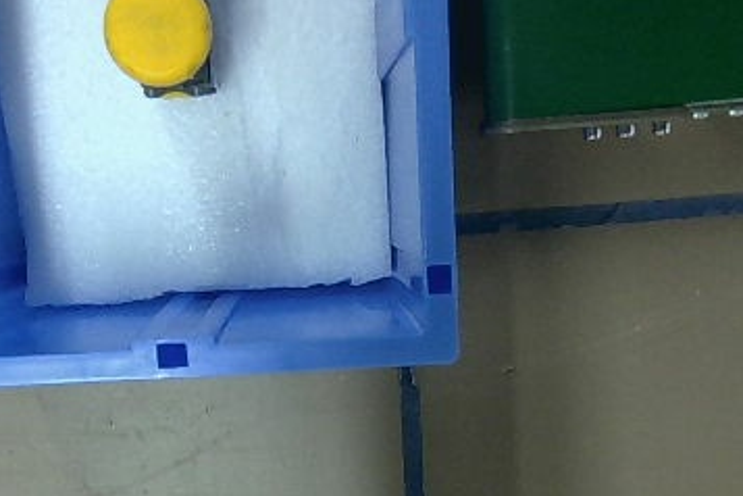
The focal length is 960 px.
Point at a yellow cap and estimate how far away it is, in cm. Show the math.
Position in the image: (157, 19)
Edge pixels: (105, 30), (211, 30)
Apparent size = 211 − 105 = 106 px
True size ≈ 3.8 cm
Distance = focal length × true size ÷ apparent size = 960 × 3.8 ÷ 106 = 34.4 cm
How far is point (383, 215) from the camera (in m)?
0.43
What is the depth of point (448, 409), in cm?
48.7
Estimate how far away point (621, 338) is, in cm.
48.2
